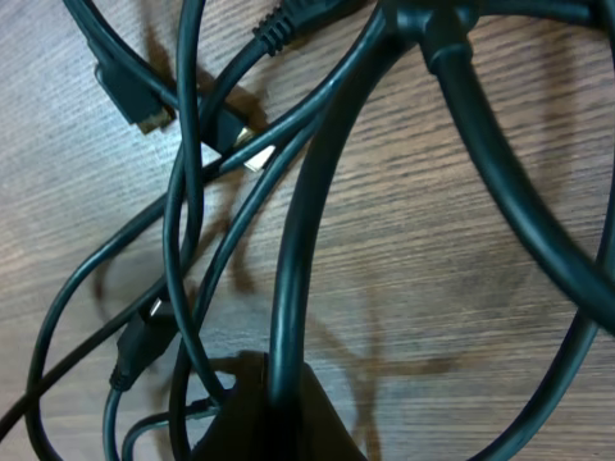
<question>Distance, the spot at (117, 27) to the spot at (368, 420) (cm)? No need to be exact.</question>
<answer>18 cm</answer>
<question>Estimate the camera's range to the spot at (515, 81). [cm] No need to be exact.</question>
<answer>12 cm</answer>
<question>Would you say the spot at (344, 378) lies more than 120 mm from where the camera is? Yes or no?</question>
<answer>yes</answer>
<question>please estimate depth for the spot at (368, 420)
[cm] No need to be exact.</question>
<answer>17 cm</answer>
